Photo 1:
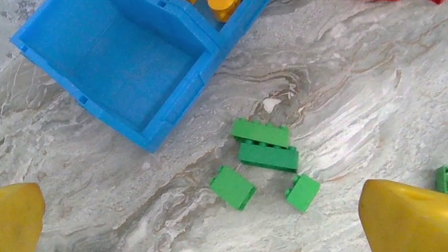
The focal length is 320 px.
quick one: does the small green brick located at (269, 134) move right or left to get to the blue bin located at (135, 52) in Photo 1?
left

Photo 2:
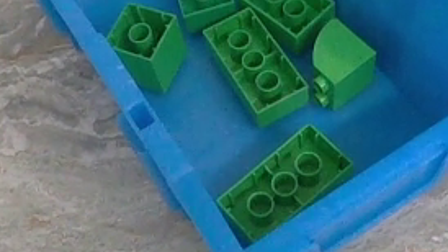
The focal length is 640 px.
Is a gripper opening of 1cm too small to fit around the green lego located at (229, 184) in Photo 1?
yes

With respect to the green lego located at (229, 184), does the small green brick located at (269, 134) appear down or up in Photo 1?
up

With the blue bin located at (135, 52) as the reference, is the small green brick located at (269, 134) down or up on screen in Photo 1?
down

